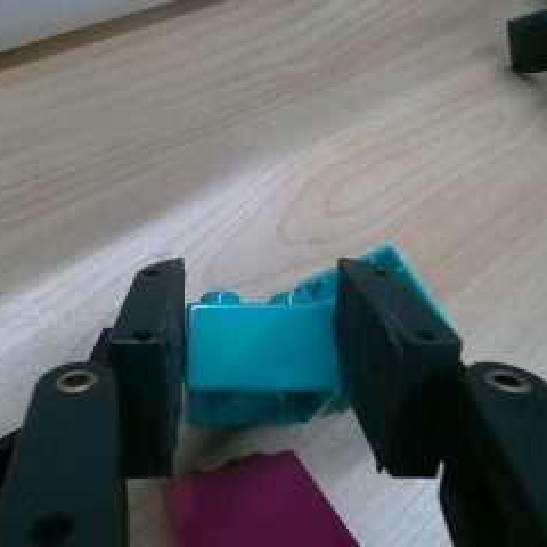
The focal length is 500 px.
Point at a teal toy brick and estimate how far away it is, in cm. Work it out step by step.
Pixel: (258, 363)
Edges: (190, 358), (336, 358)
Apparent size = 336 - 190 = 146 px
Real size ≈ 2.8 cm
Distance from the camera = focal length * real size / apparent size = 500 * 2.8 / 146 = 9.6 cm
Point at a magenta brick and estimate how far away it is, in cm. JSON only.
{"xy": [256, 502], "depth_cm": 10.0}
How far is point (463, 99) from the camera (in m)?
0.21
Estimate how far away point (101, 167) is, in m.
0.16
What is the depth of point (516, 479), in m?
0.05
